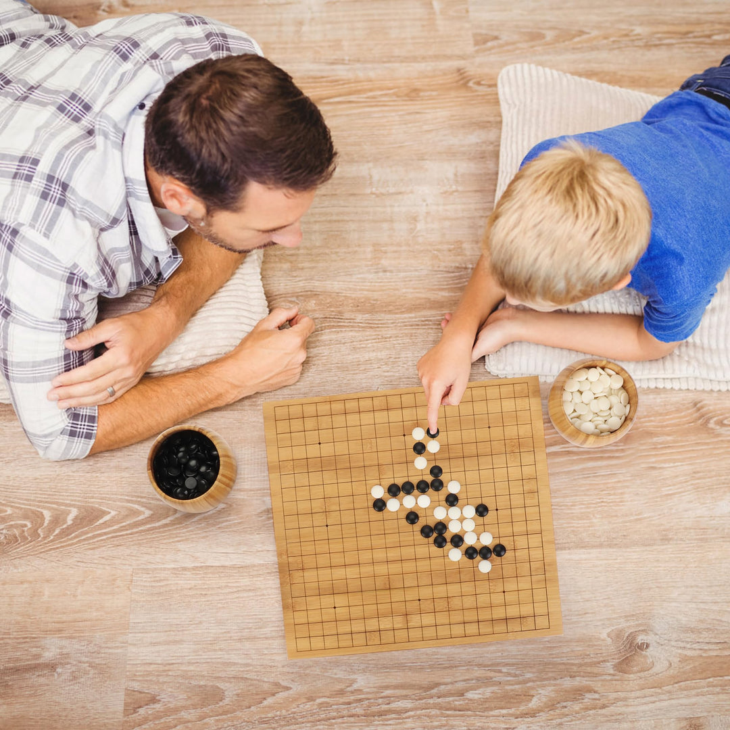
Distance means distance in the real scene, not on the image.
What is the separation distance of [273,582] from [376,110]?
101cm

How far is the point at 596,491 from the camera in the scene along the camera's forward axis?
1.19 meters

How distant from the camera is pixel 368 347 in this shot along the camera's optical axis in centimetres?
125

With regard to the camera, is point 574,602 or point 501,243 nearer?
point 501,243

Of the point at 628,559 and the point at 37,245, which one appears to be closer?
the point at 37,245

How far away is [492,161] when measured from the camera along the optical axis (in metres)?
1.35

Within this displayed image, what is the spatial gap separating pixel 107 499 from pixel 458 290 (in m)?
0.81

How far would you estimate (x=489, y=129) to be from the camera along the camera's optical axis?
1368mm

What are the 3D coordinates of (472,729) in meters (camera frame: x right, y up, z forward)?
(0.19, -0.66, 1.13)

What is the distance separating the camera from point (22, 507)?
1.20m

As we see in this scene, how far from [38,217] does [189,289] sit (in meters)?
0.32

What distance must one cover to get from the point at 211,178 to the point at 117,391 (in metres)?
0.47

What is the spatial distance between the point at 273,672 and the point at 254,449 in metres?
0.41

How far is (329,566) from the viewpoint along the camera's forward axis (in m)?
1.12

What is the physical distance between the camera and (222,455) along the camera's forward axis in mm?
1104

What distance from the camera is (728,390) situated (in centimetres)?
123

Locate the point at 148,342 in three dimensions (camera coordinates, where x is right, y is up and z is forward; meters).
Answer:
(-0.39, 0.04, 1.13)

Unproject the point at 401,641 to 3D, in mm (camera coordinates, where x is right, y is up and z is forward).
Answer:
(66, -492, 1108)

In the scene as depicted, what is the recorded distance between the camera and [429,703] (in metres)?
1.13

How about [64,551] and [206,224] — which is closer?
[206,224]

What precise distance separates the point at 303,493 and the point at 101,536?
1.31 ft
